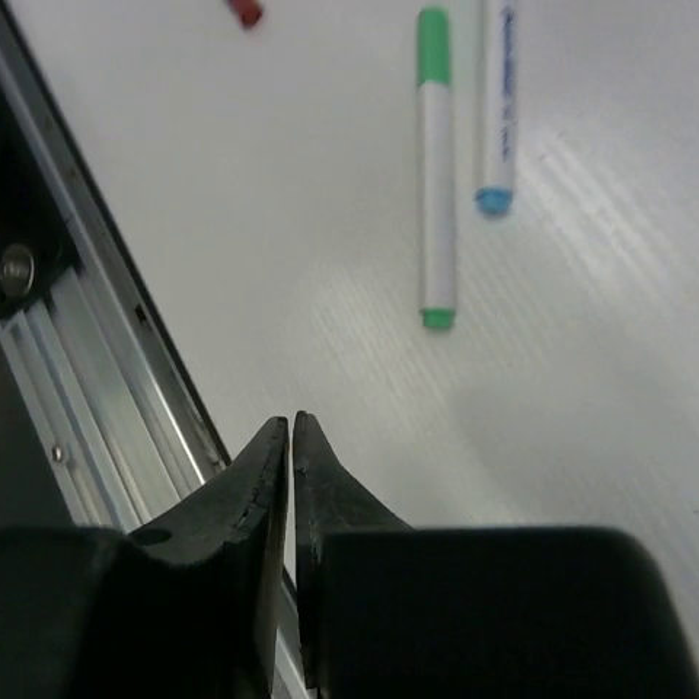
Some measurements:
**Question:** How far do the arm's fingertips sit from the pen at [498, 91]?
A. 9.2 inches
B. 6.0 inches
**Answer:** B

**Question:** Give the straight-line distance between the green cap at [433, 69] and the tool tip.
A. 10.2 inches
B. 6.1 inches
**Answer:** B

